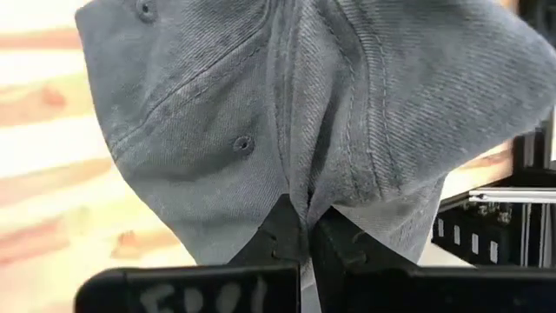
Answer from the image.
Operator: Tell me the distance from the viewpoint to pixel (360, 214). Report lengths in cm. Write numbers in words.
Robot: ten centimetres
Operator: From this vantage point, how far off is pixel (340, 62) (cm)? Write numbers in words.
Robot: nine centimetres
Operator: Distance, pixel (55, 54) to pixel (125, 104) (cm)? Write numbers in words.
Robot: twenty-four centimetres
